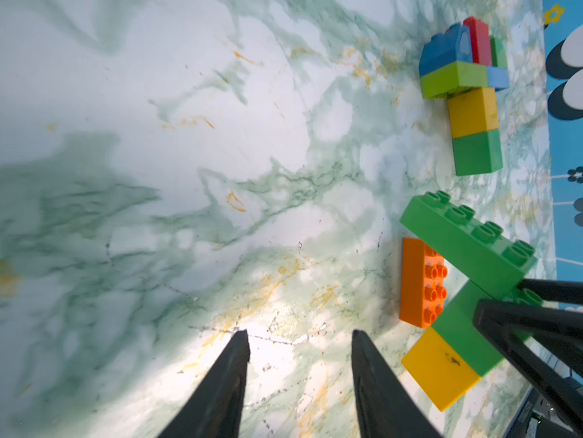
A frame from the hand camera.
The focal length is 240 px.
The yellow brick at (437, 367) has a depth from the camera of 15.0 centimeters.
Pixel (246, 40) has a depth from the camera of 12.8 centimeters.
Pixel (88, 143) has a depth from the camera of 9.5 centimeters.
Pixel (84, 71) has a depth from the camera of 9.3 centimeters.
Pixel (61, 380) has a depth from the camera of 9.4 centimeters.
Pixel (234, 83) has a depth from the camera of 12.5 centimeters.
